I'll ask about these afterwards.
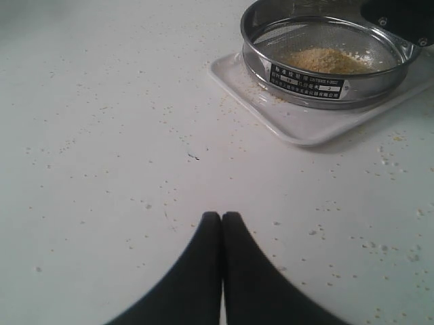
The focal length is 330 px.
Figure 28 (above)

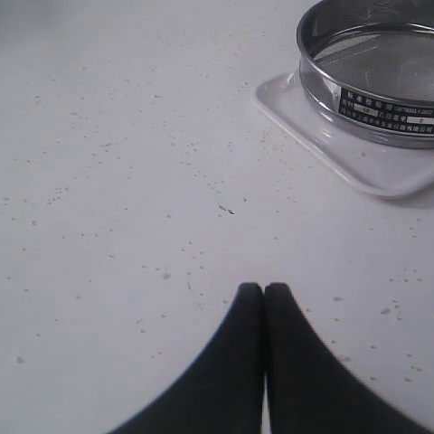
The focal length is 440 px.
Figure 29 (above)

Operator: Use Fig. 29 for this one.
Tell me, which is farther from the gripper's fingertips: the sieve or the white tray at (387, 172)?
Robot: sieve
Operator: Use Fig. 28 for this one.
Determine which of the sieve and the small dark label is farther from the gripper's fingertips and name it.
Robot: sieve
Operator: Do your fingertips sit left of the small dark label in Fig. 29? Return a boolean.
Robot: true
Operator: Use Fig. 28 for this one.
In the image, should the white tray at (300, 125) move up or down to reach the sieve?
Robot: up
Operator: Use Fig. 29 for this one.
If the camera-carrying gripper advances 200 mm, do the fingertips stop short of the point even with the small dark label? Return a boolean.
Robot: true
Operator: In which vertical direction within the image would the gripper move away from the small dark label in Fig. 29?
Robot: down
